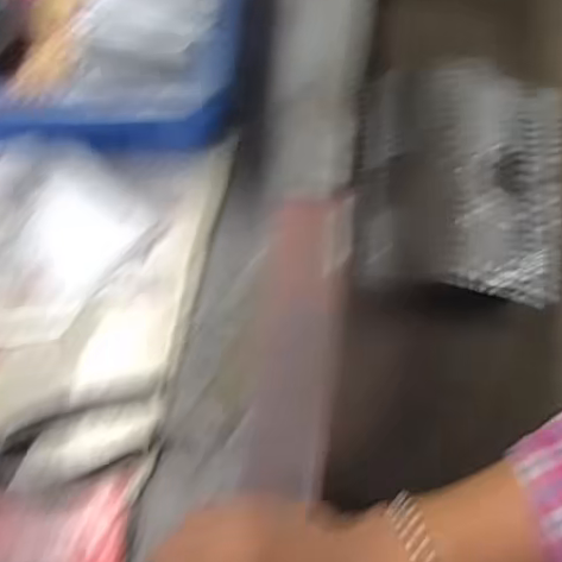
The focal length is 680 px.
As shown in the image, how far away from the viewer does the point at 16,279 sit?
0.496 meters

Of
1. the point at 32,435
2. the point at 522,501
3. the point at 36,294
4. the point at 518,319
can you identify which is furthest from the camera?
the point at 518,319

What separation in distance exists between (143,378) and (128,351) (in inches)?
0.89

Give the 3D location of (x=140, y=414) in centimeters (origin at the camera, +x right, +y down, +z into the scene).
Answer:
(-8.9, 8.4, 44.2)

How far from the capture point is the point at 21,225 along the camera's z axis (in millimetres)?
509

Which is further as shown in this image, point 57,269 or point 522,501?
point 57,269

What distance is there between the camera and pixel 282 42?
1.894 feet

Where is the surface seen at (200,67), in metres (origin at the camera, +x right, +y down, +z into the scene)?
(-0.059, -0.159, 0.503)

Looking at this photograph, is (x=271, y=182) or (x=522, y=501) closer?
(x=522, y=501)

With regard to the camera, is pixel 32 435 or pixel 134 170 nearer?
pixel 32 435

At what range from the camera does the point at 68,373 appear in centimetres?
46.0

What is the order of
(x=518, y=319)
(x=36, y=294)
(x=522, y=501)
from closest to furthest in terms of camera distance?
(x=522, y=501), (x=36, y=294), (x=518, y=319)

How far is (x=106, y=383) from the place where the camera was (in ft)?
1.488

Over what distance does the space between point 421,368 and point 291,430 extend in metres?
0.685

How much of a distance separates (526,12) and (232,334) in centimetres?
124.1

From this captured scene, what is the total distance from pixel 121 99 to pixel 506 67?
3.719 feet

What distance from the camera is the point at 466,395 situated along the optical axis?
1096 millimetres

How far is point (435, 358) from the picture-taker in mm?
1090

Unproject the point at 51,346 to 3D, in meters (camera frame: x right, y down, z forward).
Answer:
(-0.154, 0.043, 0.469)

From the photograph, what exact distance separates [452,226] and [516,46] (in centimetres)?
57.6

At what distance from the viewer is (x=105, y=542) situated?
0.405m

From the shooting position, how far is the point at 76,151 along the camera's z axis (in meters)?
0.502

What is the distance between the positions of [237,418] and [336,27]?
34.9 cm
